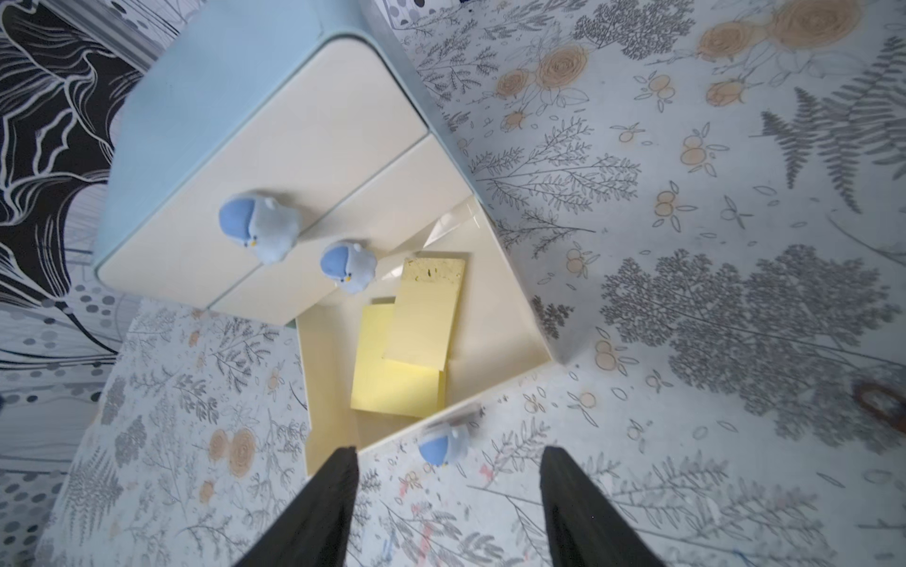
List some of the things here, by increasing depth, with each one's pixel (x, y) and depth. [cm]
small drawer cabinet: [315, 106]; 12.3 cm
yellow sticky note pad: [428, 295]; 24.1 cm
yellow sticky note pad: [380, 384]; 24.1 cm

